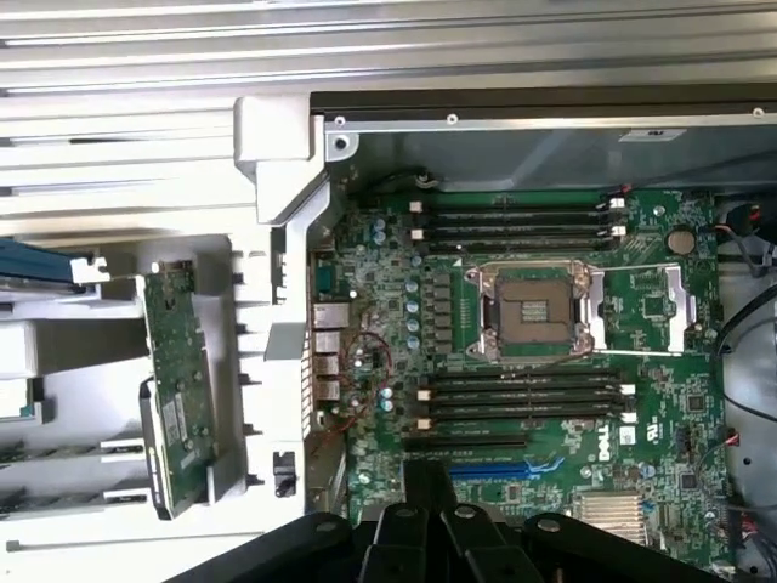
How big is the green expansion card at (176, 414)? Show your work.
Actual size ≈ 16.1 cm
Edge pixels: (163, 263), (185, 509)
Size in pixels = sqrt((185 - 163)^2 + (509 - 263)^2) = 247 px
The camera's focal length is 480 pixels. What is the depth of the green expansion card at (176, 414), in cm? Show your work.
Depth = focal length * actual size / size in pixels = 480 * 16.1 / 247 = 31.3 cm
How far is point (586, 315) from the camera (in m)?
0.35
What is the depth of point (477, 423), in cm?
35.8
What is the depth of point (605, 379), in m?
0.36
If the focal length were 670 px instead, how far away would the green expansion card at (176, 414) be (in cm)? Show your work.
Depth = focal length * actual size / size in pixels = 670 * 16.1 / 247 = 43.7 cm
